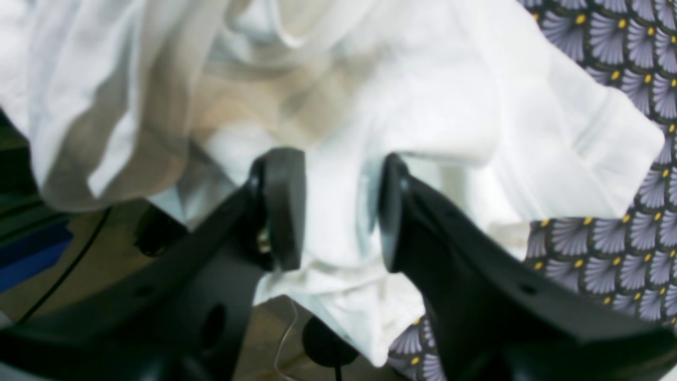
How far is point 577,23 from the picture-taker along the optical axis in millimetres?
148

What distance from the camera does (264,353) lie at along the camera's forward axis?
0.98 metres

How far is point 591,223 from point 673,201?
0.06m

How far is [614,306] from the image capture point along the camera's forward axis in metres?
0.19

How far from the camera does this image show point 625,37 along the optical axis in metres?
0.15

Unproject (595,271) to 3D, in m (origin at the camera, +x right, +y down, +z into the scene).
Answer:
(0.165, 0.052, 0.184)

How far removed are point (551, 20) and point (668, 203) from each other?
0.461 feet

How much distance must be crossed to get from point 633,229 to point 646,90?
0.08 m

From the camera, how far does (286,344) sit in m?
0.98

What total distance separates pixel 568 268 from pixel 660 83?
4.63 inches

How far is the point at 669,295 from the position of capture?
19.4 cm

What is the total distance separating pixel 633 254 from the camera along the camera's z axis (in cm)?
18.4

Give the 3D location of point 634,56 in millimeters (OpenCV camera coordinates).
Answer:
(161, -73, 155)

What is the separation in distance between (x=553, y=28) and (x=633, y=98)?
0.212 feet

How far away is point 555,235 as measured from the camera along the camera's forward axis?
176mm

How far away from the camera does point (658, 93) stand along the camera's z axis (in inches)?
6.34

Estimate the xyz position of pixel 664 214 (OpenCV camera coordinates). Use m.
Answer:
(0.206, 0.015, 0.179)

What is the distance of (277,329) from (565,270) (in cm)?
95.8
